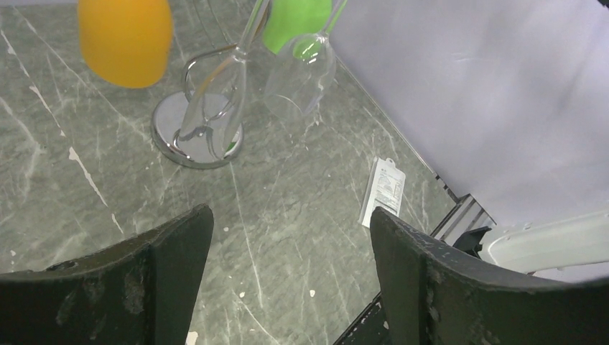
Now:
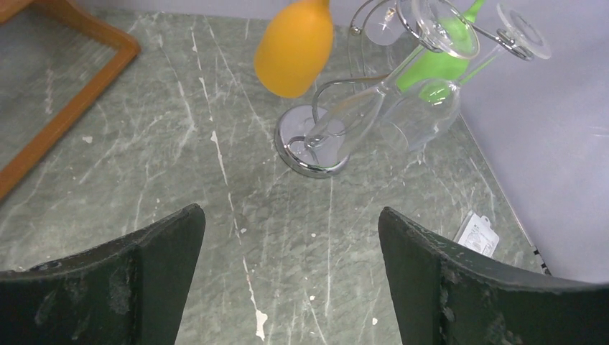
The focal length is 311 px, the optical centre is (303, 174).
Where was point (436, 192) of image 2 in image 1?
[340, 148]
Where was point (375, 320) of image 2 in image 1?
[312, 291]
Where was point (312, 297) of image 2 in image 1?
[242, 294]
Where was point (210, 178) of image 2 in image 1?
[81, 204]
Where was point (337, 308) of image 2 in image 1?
[272, 295]
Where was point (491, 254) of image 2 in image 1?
[402, 191]
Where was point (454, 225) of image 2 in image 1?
[364, 174]
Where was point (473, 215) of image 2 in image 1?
[379, 161]
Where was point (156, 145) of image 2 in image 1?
out of view
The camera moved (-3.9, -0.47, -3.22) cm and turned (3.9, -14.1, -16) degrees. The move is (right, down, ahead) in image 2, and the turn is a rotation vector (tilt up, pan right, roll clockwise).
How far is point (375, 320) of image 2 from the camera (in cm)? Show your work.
Match in image 1: (312, 291)
Lens distortion: small
Without the rotation = (312, 291) rotated by (-3.9, 14.1, 16) degrees = (353, 328)
Parallax in x = 353 - 375 = -22 px
Pixels from centre = 353 - 303 = 50 px
Depth = (focal length * move right - pixels from centre * move ahead) / parallax = (311 * (-3.9) - 50 * (-3.22)) / (-22) = (-1212.9 - (-161)) / (-22) = -1051.9 / (-22) = 47.8 cm
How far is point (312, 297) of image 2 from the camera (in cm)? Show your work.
Match in image 1: (242, 294)
Lens distortion: small
Without the rotation = (242, 294) rotated by (-3.9, 14.1, 16) degrees = (284, 304)
Parallax in x = 284 - 312 = -28 px
Pixels from centre = 284 - 303 = -19 px
Depth = (focal length * move right - pixels from centre * move ahead) / parallax = (311 * (-3.9) - (-19) * (-3.22)) / (-28) = (-1212.9 - 61.18) / (-28) = -1274.08 / (-28) = 45.5 cm
